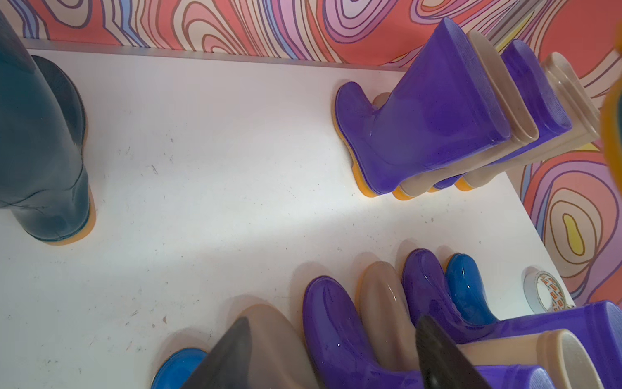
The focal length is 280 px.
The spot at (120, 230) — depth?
39.2 cm from the camera.

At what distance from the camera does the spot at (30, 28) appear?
Around 45.0 cm.

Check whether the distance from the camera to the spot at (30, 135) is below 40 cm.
yep

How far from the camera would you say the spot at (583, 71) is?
About 56.4 cm.

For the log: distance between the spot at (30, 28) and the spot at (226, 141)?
My estimate is 33.0 cm.

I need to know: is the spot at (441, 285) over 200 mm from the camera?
yep

